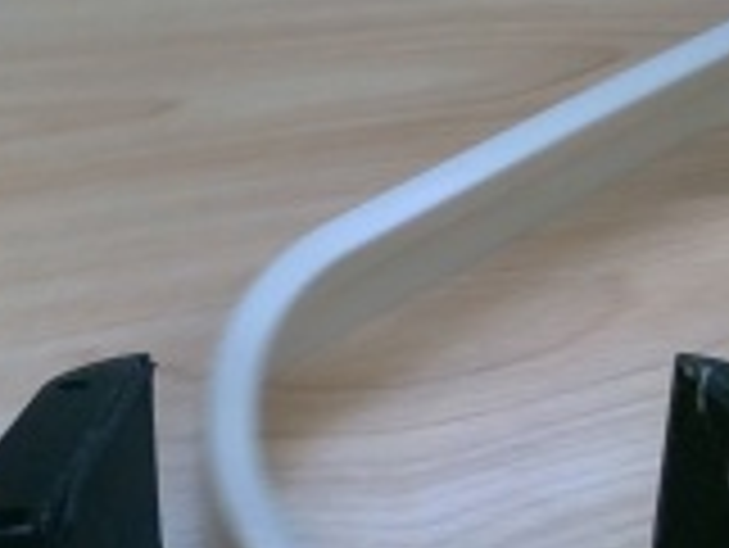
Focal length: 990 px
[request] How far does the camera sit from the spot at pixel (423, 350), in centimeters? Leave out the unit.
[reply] 17.1
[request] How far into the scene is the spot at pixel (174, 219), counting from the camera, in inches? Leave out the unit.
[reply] 7.1
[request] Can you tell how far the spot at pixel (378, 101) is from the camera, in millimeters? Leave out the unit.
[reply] 208
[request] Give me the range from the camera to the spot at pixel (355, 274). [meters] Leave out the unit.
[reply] 0.164
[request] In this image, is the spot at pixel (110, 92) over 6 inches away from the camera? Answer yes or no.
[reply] yes
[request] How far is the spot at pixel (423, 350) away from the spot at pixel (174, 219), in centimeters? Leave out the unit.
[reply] 5.2
